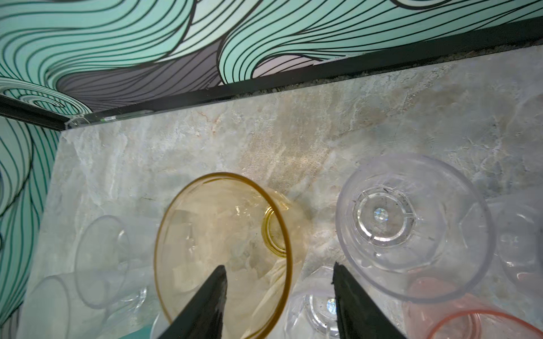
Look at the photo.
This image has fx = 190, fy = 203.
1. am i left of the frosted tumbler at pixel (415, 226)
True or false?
true
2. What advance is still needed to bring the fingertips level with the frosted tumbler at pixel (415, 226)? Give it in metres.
0.081m
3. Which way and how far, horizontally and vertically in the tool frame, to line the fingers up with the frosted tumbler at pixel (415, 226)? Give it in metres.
0.138m to the right, 0.047m down
